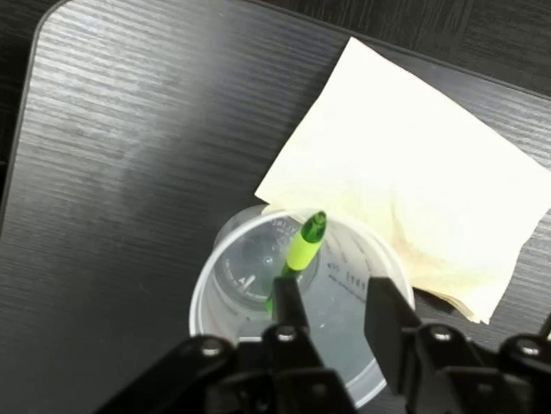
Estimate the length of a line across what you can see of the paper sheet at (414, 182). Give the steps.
True span: about 16.0 cm
Opposite edges: (304, 116), (521, 247)
Span in pixels = sqrt((521 - 304)^2 + (247 - 116)^2) = 253 px
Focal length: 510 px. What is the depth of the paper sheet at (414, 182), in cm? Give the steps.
Depth = focal length * true span / span in pixels = 510 * 16.0 / 253 = 32.3 cm
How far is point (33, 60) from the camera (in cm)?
28.1
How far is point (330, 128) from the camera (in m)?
0.30
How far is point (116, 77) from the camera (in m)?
0.29
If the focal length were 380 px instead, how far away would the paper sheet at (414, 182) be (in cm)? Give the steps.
Depth = focal length * true span / span in pixels = 380 * 16.0 / 253 = 24.0 cm
